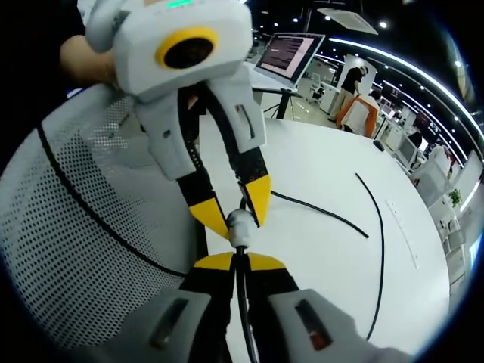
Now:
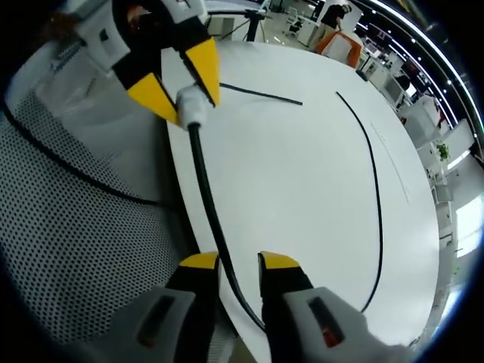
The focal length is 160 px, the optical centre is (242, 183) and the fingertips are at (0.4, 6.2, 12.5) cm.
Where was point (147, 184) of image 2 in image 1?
[178, 256]
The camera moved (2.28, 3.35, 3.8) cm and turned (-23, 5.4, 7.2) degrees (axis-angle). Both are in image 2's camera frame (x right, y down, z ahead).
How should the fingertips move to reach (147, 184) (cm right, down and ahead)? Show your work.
In image 1: (178, 256)
Lens distortion: too large to triangulate
Estimated depth ≈ 19.1 cm
Right of the camera ≈ -12.9 cm
Down from the camera ≈ 0.1 cm
Offset = (right, down, depth) - fingertips = (-12.9, 0.1, 19.1) - (0.4, 6.2, 12.5) = (-13.3, -6.1, 6.6) cm
If I closed now, would that point be between the fingertips? no
